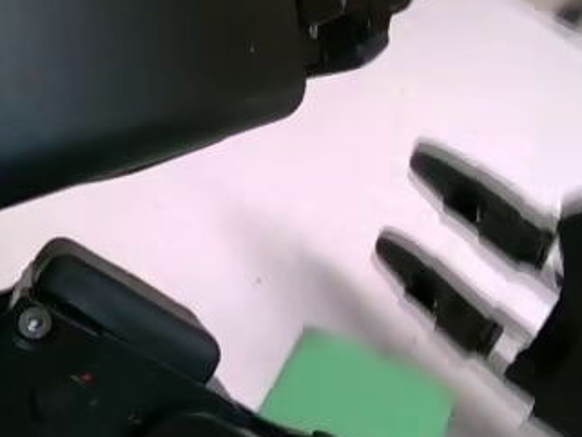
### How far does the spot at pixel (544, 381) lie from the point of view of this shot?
0.275 m

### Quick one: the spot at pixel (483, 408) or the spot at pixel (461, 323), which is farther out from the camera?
the spot at pixel (483, 408)

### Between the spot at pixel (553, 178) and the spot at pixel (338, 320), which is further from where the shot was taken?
the spot at pixel (553, 178)

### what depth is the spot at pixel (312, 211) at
0.455 m

